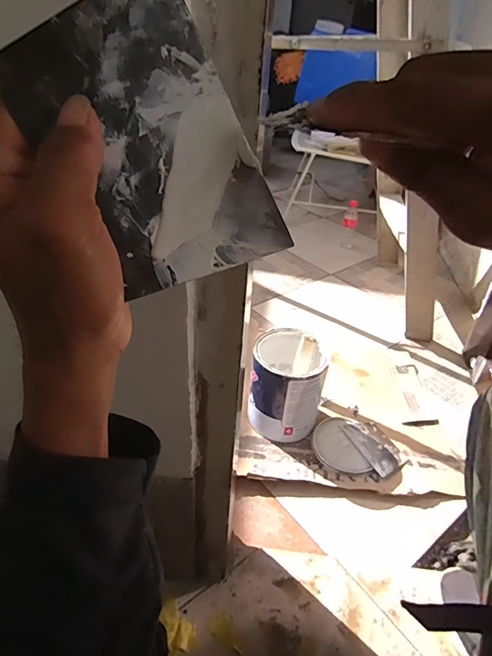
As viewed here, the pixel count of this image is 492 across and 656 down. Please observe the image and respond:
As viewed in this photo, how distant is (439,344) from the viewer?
4.672ft

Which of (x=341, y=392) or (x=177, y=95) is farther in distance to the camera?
(x=341, y=392)

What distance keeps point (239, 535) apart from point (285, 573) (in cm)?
11.9

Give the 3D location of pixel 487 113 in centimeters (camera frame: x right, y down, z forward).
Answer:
(8.6, -7.7, 15.6)

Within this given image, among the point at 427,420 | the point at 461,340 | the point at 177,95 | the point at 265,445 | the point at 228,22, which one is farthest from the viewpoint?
the point at 461,340

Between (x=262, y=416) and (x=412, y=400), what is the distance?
1.457 ft

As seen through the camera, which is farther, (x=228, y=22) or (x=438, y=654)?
(x=438, y=654)

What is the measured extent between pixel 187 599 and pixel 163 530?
135 mm

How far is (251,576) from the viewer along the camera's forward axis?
0.717 metres

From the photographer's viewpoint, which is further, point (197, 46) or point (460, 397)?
point (460, 397)

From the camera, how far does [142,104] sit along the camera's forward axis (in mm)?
196

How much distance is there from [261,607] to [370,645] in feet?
0.555

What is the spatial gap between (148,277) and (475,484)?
480 mm

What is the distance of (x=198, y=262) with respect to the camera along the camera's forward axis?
0.695ft

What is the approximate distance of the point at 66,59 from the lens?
0.595ft

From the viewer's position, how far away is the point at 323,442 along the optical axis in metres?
0.990

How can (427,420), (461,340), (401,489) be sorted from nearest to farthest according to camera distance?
(401,489) < (427,420) < (461,340)

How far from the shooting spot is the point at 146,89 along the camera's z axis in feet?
0.643

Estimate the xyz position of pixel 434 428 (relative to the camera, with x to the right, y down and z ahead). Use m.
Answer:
(0.471, 0.250, 1.092)

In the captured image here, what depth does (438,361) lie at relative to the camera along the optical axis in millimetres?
1344

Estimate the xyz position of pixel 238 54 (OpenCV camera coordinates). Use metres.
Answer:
(-0.005, -0.174, 0.270)

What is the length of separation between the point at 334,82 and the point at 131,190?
246.3 centimetres

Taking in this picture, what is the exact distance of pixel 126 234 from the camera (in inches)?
7.74
